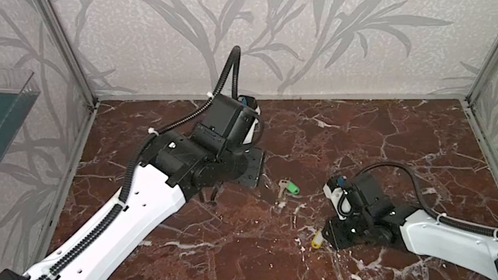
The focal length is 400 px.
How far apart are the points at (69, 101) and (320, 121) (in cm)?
73.7
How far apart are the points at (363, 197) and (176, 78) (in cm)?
72.2
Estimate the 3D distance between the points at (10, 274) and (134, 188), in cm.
14.9
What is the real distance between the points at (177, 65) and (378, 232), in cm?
77.3
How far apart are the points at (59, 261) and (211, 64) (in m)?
0.848
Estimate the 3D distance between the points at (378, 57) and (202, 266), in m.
0.757
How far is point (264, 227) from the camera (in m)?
0.967
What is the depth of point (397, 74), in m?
1.233
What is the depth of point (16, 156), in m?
0.924
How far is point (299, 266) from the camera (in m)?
0.907
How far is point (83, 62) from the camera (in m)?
1.163
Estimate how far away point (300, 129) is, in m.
1.166
